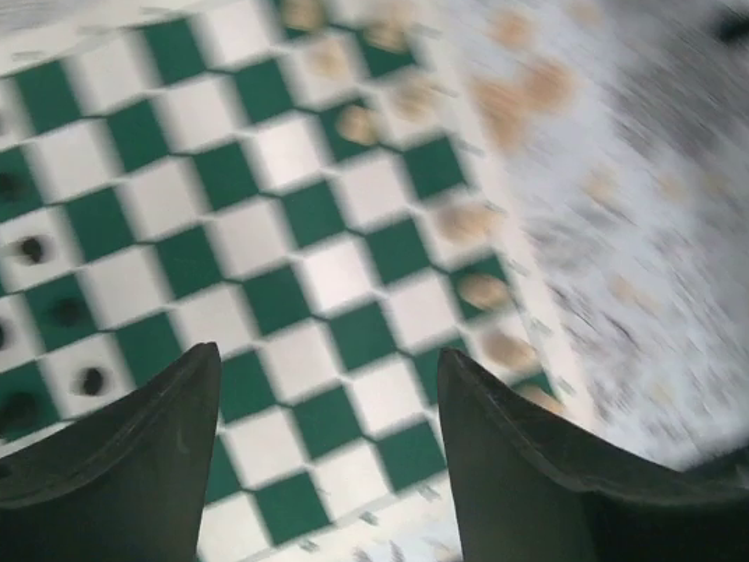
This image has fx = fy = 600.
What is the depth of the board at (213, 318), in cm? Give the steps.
Physical size ≈ 31.6 cm
Edges: (100, 6), (295, 545)
Apparent size = √((295 - 100)² + (545 - 6)²) = 573 px
Distance from the camera = focal length · physical size / apparent size = 600 · 31.6 / 573 = 33.1 cm
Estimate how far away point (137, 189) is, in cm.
32.7
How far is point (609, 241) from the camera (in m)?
0.357
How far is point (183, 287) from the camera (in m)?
0.329
